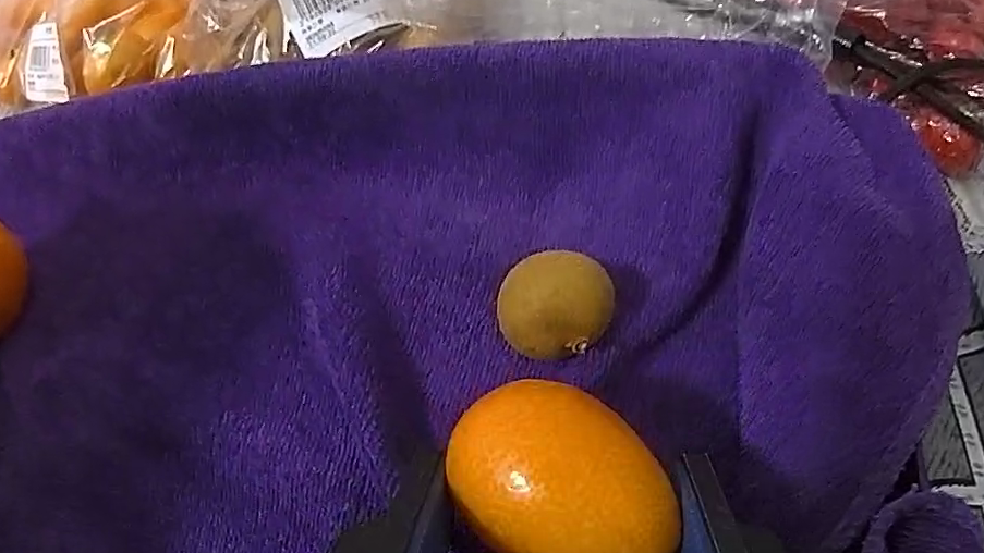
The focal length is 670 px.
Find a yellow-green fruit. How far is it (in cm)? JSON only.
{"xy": [557, 306], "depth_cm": 13.8}
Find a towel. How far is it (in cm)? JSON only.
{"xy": [222, 431], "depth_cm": 14.2}
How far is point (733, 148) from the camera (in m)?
0.157
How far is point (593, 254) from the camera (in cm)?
16.1
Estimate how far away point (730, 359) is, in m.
0.146
